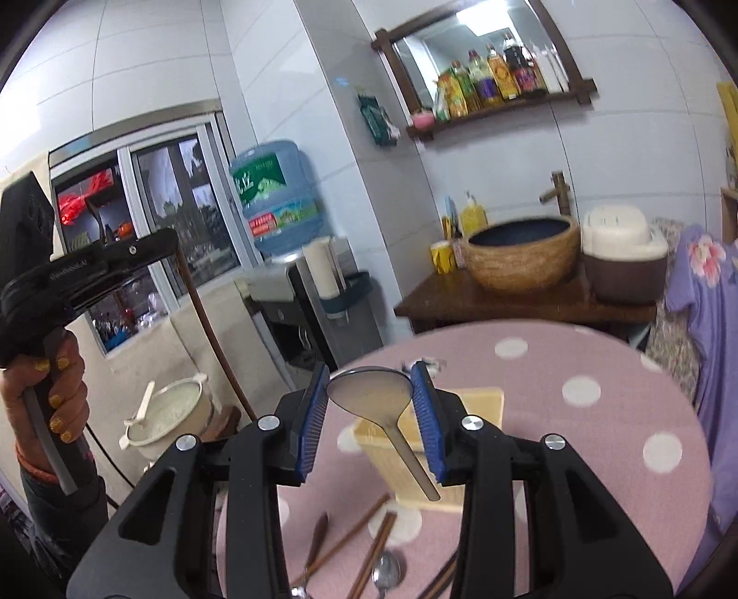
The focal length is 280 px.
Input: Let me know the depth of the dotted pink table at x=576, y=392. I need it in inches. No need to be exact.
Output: The depth is 14 in.
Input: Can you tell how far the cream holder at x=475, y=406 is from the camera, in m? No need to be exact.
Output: About 0.26 m from the camera.
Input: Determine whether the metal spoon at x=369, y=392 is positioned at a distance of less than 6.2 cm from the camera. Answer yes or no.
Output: No.
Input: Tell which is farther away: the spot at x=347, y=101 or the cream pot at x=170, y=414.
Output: It would be the spot at x=347, y=101.
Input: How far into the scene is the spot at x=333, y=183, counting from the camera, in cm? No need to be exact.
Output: 92 cm from the camera.
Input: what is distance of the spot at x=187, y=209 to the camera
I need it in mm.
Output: Roughly 943 mm from the viewpoint.
